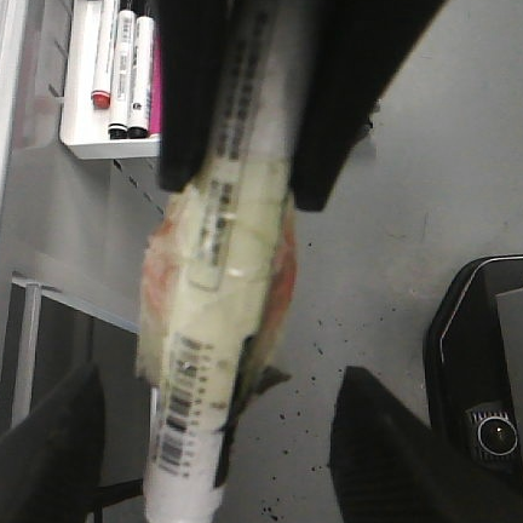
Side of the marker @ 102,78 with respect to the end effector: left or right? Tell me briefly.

left

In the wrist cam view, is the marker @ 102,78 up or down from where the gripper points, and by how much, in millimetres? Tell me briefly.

25mm up in the tool frame.

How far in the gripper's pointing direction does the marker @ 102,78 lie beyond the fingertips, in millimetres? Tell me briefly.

389mm in the pointing direction.

